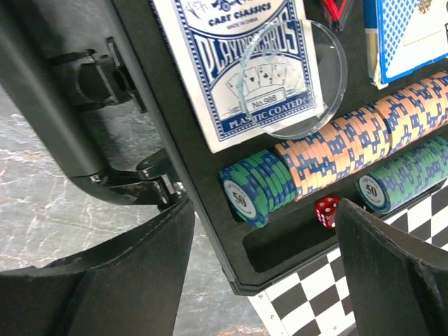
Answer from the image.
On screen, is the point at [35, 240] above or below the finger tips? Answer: Below.
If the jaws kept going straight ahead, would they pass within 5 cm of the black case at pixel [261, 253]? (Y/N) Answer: N.
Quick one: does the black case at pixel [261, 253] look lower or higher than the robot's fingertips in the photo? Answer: Lower.
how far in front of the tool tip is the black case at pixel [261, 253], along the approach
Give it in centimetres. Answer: Approximately 1.6 cm.
